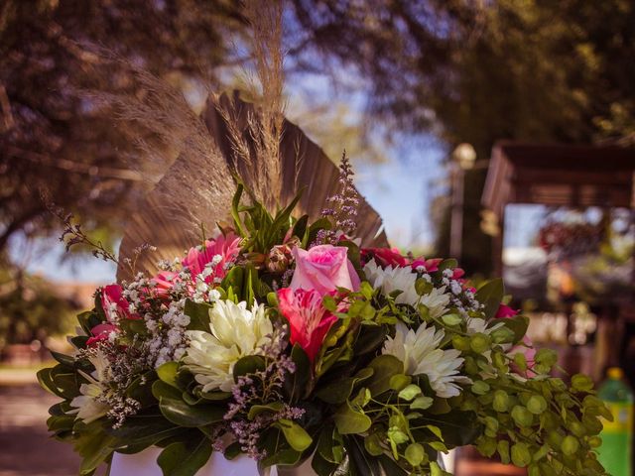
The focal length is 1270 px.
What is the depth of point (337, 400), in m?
1.190
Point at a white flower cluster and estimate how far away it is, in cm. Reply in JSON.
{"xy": [160, 322], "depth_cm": 125.3}
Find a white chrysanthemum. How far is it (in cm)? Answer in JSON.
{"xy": [226, 343], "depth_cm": 119.2}
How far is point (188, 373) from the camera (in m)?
1.204
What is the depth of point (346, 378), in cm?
120.2
